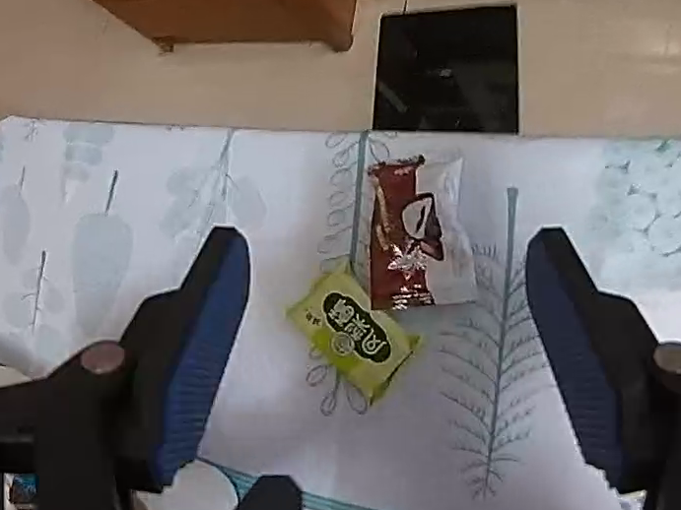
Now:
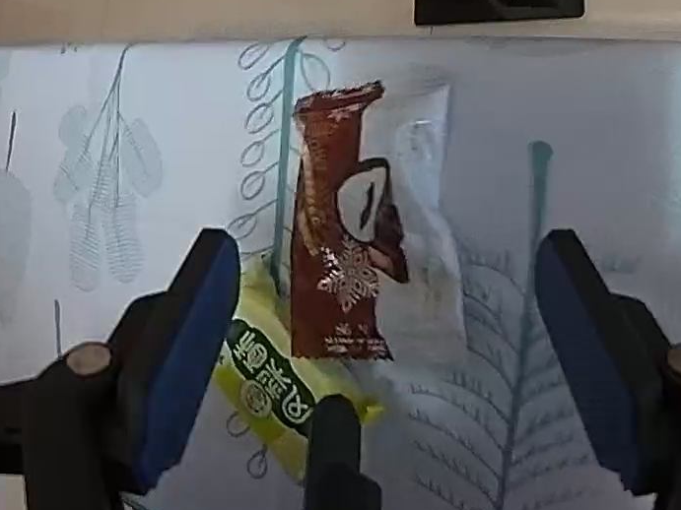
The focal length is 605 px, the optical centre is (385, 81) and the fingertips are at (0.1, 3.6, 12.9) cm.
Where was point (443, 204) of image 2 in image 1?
[460, 219]
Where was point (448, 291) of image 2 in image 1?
[467, 264]
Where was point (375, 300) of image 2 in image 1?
[425, 271]
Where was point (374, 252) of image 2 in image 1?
[424, 244]
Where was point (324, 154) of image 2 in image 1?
[393, 192]
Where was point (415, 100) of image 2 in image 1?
[445, 164]
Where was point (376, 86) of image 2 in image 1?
[420, 158]
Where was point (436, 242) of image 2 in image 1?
[459, 237]
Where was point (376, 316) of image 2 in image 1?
[425, 280]
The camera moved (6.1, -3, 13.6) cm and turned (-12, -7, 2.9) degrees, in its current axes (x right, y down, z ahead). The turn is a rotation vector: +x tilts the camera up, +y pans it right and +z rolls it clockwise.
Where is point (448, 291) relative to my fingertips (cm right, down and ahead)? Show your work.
Same point in image 1: (467, 264)
Lens distortion: small
With the camera's turn undone = (467, 264) rotated by (12, 7, -2.9) degrees = (545, 129)
Disparity in y = 129 - 291 = -162 px
Pixels from centre = 129 - 81 = 48 px
Depth = (focal length * move down - pixels from centre * move ahead) / disparity = (605 * (-3) - 48 * 13.6) / (-162) = (-1815 - 652.8) / (-162) = -2467.8 / (-162) = 15.2 cm
Right of the camera: about 1.7 cm
Down from the camera: about 5.6 cm
From the fingertips = (right, down, depth) - fingertips = (1.7, 5.6, 15.2) - (0.1, 3.6, 12.9) = (1.6, 2.0, 2.3) cm
Is that point where the fingertips would close? no
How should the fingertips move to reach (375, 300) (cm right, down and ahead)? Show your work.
Same point in image 1: (425, 271)
Lens distortion: small
With the camera's turn undone = (425, 271) rotated by (12, 7, -2.9) degrees = (503, 136)
Disparity in y = 136 - 300 = -164 px
Pixels from centre = 136 - 81 = 55 px
Depth = (focal length * move down - pixels from centre * move ahead) / disparity = (605 * (-3) - 55 * 13.6) / (-164) = (-1815 - 748) / (-164) = -2563 / (-164) = 15.6 cm
Right of the camera: about -0.3 cm
Down from the camera: about 6.0 cm
From the fingertips = (right, down, depth) - fingertips = (-0.3, 6.0, 15.6) - (0.1, 3.6, 12.9) = (-0.4, 2.4, 2.7) cm
Is that point where the fingertips would close? no
